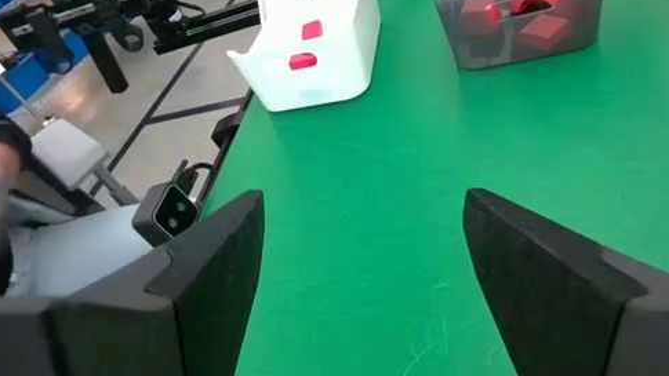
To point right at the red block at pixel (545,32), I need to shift 17.5 cm to the right and 0.3 cm up.
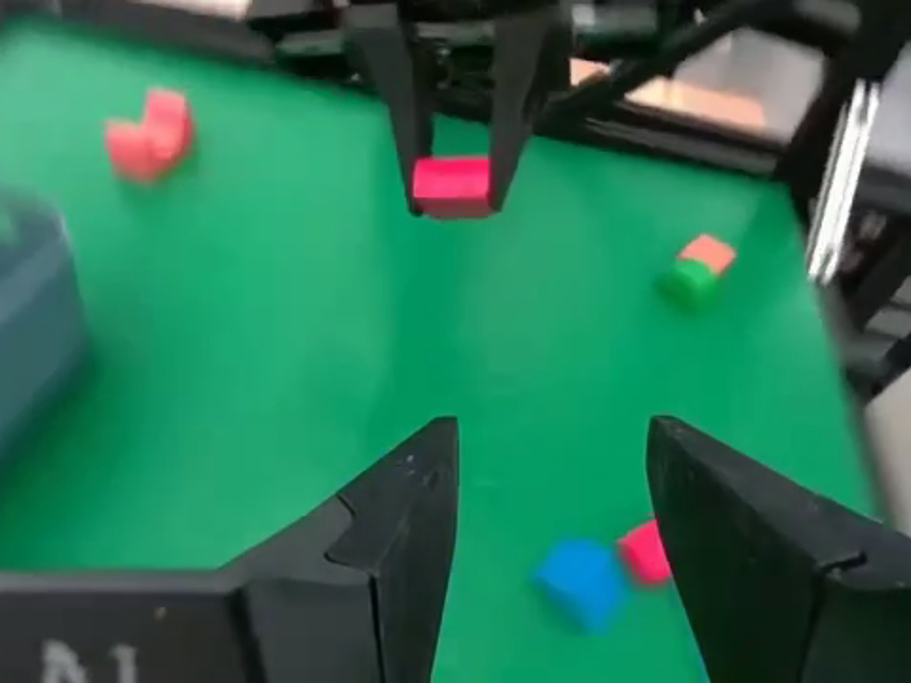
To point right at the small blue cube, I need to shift 3.2 cm to the right and 14.7 cm down.
